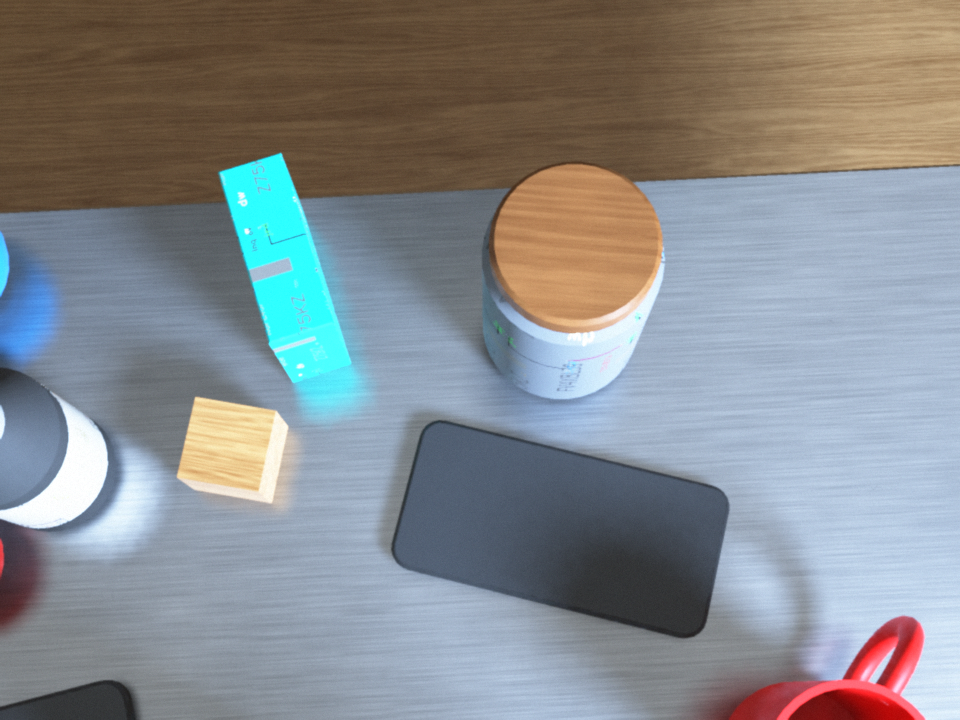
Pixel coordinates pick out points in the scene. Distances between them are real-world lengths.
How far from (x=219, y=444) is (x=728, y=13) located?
3.128ft

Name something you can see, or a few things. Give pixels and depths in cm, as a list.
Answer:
- block [233,450]: 59.5 cm
- mug [856,692]: 53.7 cm

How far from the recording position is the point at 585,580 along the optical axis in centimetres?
60.9

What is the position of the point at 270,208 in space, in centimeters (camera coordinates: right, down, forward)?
(-9.1, -6.6, 58.3)

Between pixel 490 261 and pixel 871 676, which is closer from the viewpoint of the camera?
pixel 490 261

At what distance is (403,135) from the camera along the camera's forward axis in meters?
1.351

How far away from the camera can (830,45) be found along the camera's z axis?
1372 mm

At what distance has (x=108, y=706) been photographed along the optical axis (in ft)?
1.959

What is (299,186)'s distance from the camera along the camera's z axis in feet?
4.393

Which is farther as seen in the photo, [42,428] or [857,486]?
[857,486]

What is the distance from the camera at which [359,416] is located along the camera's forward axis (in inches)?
25.05

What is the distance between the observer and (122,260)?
2.150 feet

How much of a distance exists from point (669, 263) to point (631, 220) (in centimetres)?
13.3

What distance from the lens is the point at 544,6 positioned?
4.543 feet

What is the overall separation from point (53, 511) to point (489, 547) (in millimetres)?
193

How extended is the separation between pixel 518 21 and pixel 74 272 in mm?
823

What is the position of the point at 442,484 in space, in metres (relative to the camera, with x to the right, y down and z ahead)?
(-0.017, 0.057, 0.620)
